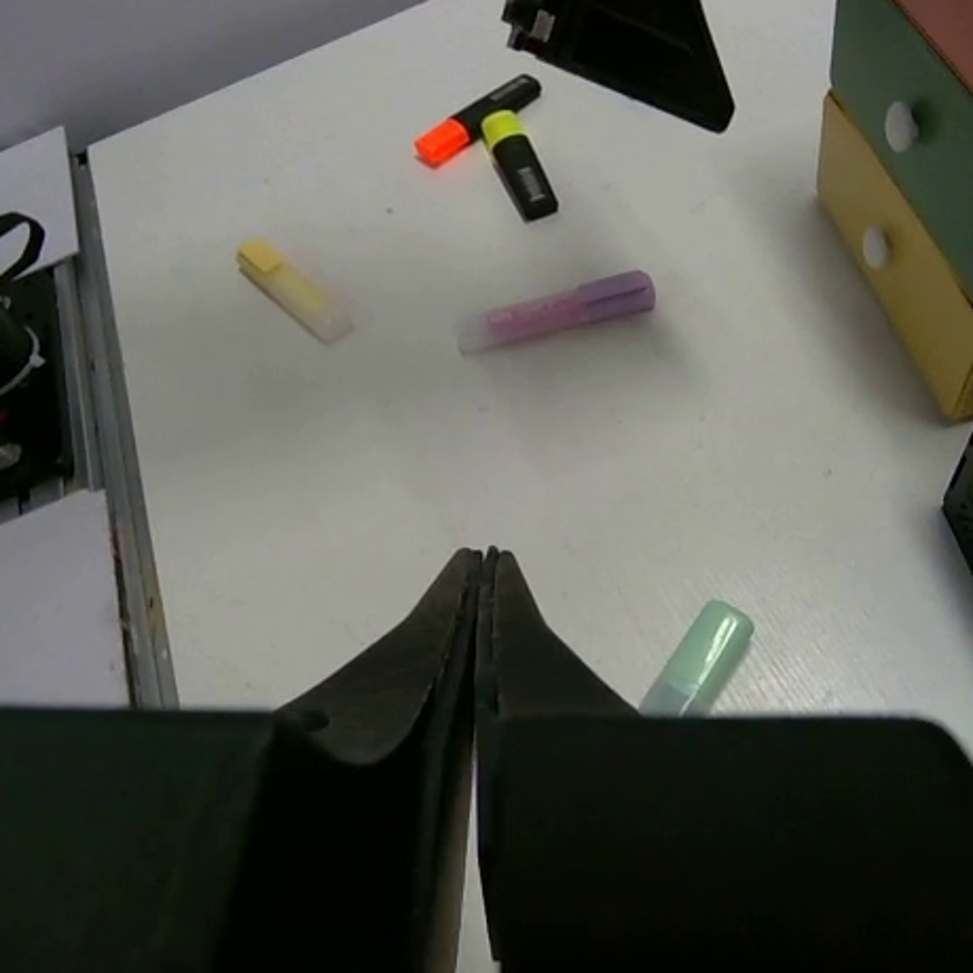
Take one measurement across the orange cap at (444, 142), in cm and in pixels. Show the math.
Physical size ≈ 3.9 cm
Edges: (421, 158), (465, 128)
Size in pixels = sqrt((465 - 421)^2 + (158 - 128)^2) = 53 px
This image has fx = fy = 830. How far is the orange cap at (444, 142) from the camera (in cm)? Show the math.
Depth = focal length * physical size / size in pixels = 830 * 3.9 / 53 = 61.1 cm
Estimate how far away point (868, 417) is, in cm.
42.3
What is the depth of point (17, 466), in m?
0.51
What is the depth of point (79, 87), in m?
0.72
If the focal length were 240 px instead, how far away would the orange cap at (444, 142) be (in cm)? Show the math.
Depth = focal length * physical size / size in pixels = 240 * 3.9 / 53 = 17.7 cm
